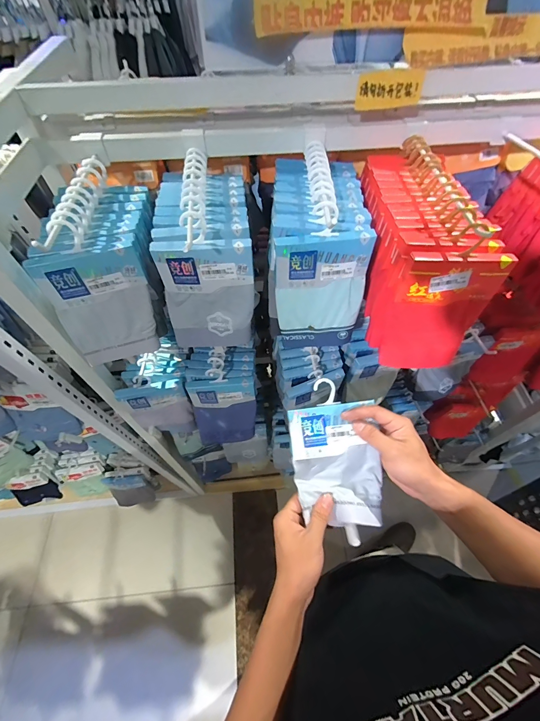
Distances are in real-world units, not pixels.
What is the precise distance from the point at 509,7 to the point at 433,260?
14.64 inches

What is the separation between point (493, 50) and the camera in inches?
16.97

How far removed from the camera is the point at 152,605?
1314mm

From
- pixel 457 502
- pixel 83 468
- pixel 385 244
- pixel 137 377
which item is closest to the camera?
pixel 457 502

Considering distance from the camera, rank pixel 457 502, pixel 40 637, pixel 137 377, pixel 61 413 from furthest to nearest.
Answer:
pixel 40 637, pixel 61 413, pixel 137 377, pixel 457 502

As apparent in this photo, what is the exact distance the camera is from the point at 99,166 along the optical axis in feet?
1.44

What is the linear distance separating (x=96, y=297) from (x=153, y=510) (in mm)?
1412

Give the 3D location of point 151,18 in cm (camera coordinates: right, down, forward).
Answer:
(-50.1, -144.4, 131.8)

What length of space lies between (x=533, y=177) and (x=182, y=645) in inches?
72.19

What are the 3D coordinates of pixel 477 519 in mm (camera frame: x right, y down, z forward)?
(247, 189, 371)

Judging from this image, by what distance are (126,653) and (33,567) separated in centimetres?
58.8

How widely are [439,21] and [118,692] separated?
2.07 m

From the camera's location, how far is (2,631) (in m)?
1.33

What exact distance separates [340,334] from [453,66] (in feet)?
1.33

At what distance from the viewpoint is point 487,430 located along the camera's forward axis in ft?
3.95

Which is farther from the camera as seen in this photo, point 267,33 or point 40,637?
point 40,637

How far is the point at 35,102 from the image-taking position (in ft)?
1.42

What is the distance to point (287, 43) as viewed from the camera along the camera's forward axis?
0.41 metres

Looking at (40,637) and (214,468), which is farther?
(40,637)

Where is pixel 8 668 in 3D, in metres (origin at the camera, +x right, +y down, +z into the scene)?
(-1.062, 1.250, 1.269)

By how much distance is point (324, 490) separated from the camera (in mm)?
427

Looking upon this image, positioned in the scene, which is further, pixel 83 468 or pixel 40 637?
pixel 40 637

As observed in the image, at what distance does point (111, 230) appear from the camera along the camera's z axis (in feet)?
1.30
